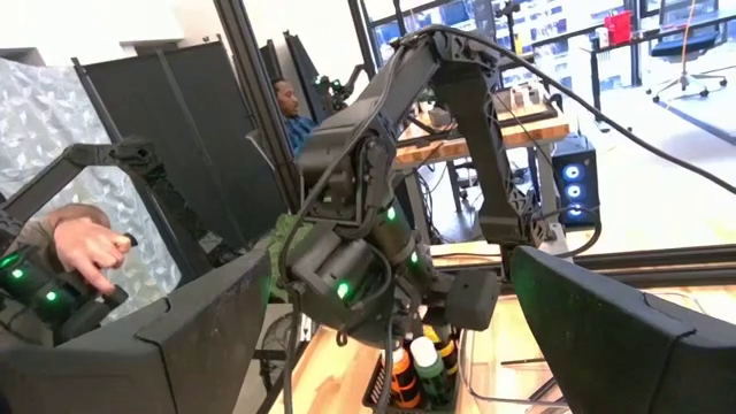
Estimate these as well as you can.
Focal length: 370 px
Prompt: Quick one: the spot at pixel (406,152) or the spot at pixel (215,397), which is farther out from the camera?
Response: That's the spot at pixel (406,152).

Prompt: Can you tell how much farther the camera is from the spot at pixel (513,386) than from the spot at pixel (409,269)?
Response: Approximately 10 cm.

Prompt: Checking: how far is the spot at pixel (139,240) from my camera right now?
Response: Roughly 244 cm from the viewpoint.

Prompt: how far away is the spot at pixel (144,237) from the camera in this shot
Response: It's roughly 250 cm from the lens.

Prompt: What's the distance to the spot at pixel (185,90) from the camera position?
Response: 286 cm.

Prompt: From the spot at pixel (513,386), how far is the spot at pixel (409,269)?
Response: That's roughly 24 cm.

